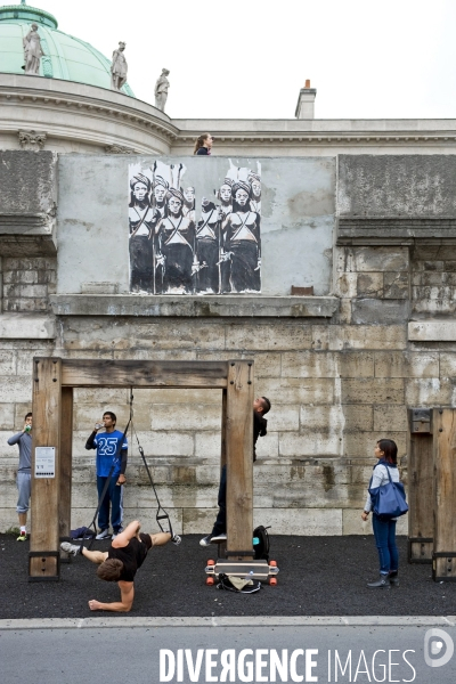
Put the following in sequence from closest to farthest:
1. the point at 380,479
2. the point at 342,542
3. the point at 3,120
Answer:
the point at 380,479 < the point at 342,542 < the point at 3,120

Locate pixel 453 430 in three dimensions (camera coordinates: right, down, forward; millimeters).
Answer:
(2241, 879, 8797)

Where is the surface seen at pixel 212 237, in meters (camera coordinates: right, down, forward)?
(-0.20, -1.37, 11.62)

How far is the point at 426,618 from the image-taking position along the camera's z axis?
7.27 meters

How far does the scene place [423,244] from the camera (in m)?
11.5

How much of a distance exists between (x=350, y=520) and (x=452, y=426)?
2.91 meters

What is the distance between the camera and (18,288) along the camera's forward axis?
11578 millimetres

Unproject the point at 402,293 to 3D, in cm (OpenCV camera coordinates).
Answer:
(228, -63, 1152)

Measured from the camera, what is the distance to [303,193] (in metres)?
11.7

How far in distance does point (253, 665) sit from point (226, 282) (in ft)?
20.6

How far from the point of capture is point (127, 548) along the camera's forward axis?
7617mm

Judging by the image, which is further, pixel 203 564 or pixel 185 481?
pixel 185 481

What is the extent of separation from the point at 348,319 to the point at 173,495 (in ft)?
10.5

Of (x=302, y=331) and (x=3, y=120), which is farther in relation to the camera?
(x=3, y=120)

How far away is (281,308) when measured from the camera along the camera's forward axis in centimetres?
1145

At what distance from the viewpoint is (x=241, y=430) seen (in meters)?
8.72

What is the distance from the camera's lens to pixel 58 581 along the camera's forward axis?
28.0 ft

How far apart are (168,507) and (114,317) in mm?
2539

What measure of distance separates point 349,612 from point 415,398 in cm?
449

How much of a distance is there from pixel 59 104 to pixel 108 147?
2.78m

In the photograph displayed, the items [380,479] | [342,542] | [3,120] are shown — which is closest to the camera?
[380,479]

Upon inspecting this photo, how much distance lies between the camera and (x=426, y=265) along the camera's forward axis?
11734 millimetres
